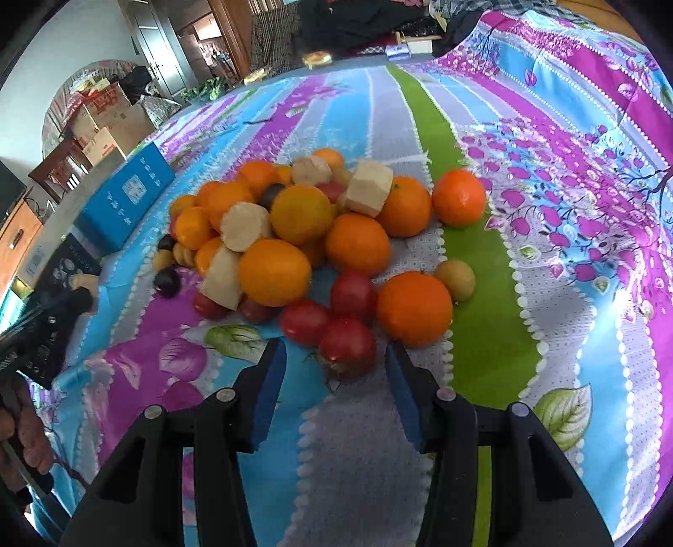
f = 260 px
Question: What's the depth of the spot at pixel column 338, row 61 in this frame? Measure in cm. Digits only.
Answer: 75.7

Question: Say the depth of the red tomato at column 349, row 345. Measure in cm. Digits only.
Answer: 11.4

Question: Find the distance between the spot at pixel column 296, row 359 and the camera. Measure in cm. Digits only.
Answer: 13.9

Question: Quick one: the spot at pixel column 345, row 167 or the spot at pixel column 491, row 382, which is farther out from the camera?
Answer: spot at pixel column 345, row 167

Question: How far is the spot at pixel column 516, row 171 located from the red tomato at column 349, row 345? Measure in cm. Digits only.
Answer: 22.8

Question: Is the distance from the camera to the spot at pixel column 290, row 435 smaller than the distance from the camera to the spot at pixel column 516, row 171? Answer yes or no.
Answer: Yes.

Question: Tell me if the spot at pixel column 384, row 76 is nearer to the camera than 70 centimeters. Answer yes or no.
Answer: Yes.

